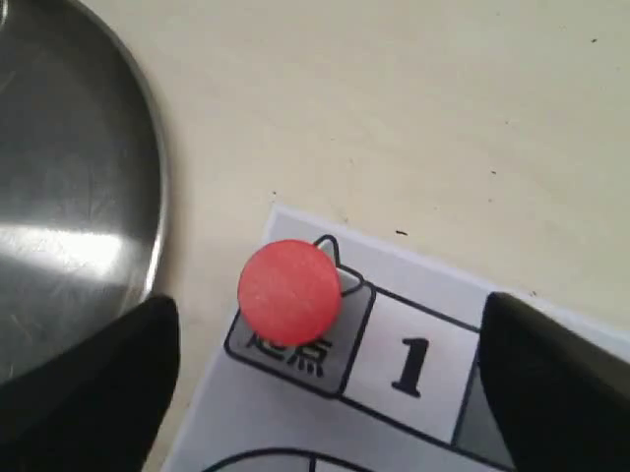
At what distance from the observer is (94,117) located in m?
0.234

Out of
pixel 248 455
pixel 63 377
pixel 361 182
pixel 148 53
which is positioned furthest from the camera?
pixel 148 53

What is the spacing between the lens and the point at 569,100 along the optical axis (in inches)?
9.06

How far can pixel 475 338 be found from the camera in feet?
0.668

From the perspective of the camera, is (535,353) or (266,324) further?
(266,324)

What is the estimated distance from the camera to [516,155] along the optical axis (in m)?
0.224

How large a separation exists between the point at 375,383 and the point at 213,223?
3.91 inches

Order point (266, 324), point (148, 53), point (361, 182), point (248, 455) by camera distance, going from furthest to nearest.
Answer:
point (148, 53)
point (361, 182)
point (248, 455)
point (266, 324)

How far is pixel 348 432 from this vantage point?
0.196 m

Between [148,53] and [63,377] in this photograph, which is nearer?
[63,377]

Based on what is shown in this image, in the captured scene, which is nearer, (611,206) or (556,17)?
(611,206)

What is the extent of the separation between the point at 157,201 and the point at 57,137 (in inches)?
2.53

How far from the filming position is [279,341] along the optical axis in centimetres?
15.4

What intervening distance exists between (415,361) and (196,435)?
0.095 metres

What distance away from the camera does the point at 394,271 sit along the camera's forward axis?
0.212m

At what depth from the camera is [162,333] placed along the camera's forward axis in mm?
114

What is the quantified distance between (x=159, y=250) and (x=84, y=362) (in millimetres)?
123

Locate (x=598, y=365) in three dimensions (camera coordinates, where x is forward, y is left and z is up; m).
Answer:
(0.078, -0.045, -0.024)

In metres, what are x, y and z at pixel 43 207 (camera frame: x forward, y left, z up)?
(0.225, 0.124, 0.004)

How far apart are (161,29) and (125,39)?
0.063ft

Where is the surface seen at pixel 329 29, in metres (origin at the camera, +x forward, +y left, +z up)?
(0.247, -0.008, 0.095)

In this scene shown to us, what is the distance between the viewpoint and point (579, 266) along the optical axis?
209mm

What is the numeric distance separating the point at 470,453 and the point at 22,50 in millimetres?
278
